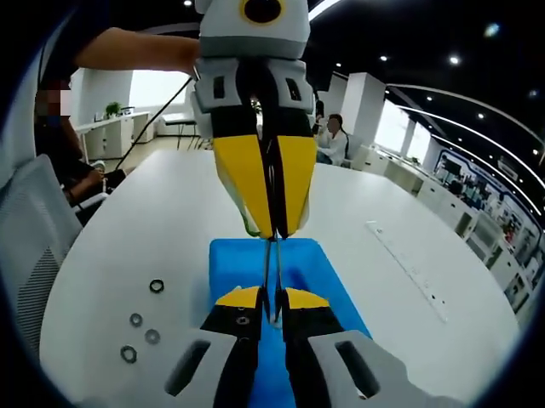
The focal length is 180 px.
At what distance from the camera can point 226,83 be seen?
0.282ft

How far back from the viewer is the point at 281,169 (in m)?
0.080

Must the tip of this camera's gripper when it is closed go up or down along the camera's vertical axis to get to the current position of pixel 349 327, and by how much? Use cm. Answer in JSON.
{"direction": "down", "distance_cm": 4.6}

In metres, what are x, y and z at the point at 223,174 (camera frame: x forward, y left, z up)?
(0.079, 0.023, 0.015)

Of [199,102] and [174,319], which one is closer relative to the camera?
[199,102]

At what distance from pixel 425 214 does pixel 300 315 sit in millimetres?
784

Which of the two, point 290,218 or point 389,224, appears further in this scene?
point 389,224

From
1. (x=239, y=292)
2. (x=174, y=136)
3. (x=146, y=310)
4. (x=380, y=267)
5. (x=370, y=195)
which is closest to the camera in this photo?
(x=239, y=292)

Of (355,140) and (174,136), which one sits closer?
(355,140)

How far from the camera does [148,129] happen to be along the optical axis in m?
2.993

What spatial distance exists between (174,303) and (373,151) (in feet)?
11.640

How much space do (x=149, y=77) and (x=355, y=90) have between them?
492.5 cm

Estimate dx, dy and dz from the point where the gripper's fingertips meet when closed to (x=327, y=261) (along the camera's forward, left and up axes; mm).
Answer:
(53, -53, 5)

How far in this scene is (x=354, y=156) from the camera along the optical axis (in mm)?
2217

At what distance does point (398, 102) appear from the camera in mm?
3805

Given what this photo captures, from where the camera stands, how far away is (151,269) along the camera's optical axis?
0.570 feet

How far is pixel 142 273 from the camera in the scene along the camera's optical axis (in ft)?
0.538

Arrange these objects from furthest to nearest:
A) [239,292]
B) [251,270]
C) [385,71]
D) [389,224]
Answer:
[385,71], [389,224], [251,270], [239,292]

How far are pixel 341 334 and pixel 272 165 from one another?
82 mm

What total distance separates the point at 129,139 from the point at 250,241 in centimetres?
368.1

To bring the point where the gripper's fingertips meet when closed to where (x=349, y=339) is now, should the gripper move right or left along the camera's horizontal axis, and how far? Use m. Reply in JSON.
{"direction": "right", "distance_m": 0.025}

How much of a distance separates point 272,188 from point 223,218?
0.226 metres

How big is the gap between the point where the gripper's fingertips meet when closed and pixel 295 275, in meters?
0.095

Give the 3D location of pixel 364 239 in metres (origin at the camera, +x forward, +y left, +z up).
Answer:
(0.324, -0.181, -0.063)

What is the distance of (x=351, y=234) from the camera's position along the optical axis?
1.088 feet

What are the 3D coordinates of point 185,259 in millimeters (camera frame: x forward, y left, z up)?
(203, 112, -66)

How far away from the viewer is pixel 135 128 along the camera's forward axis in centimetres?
274.3
